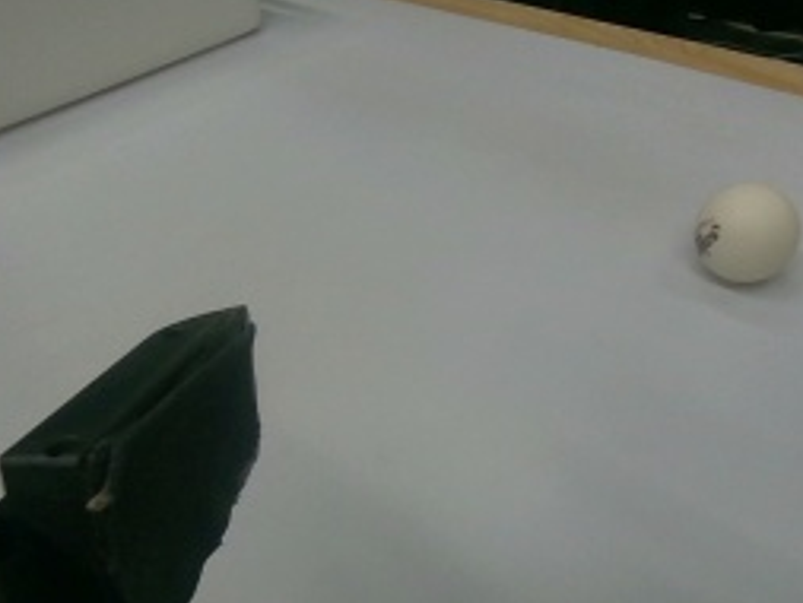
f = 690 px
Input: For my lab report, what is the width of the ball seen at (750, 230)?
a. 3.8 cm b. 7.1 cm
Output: a
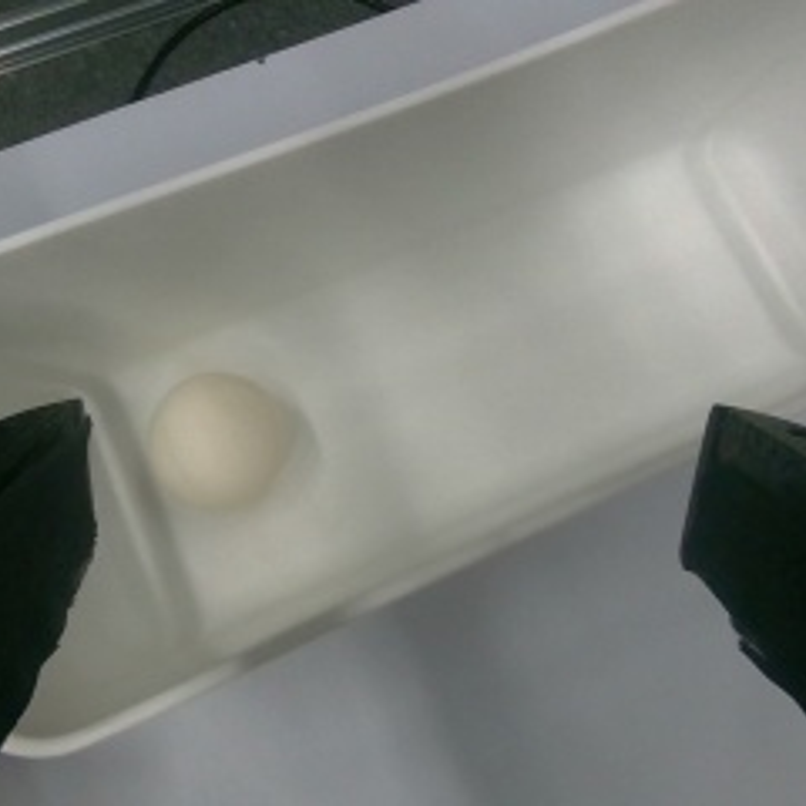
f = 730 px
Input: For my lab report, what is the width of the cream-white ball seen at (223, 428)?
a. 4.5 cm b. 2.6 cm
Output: a
